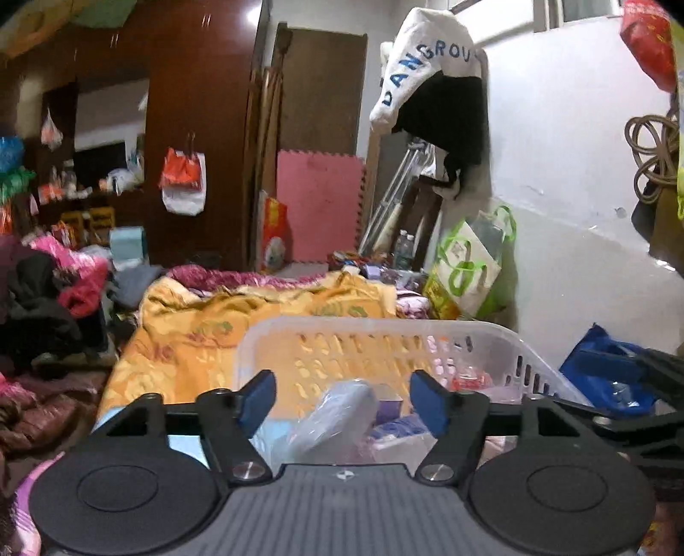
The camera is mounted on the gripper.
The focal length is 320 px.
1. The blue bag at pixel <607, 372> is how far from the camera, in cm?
It's 51.3 cm away.
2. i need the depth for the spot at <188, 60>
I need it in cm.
It's roughly 154.8 cm from the lens.
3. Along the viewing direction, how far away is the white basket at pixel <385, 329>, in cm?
I'd estimate 30.3 cm.
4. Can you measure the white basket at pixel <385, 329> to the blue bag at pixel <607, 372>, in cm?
approx 60.1 cm
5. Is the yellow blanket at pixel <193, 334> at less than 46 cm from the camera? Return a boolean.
false
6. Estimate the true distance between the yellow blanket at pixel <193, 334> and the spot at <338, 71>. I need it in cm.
My estimate is 248.0 cm.
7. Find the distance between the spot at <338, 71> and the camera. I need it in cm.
Roughly 219.0 cm from the viewpoint.
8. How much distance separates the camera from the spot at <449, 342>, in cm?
Roughly 32.4 cm from the viewpoint.
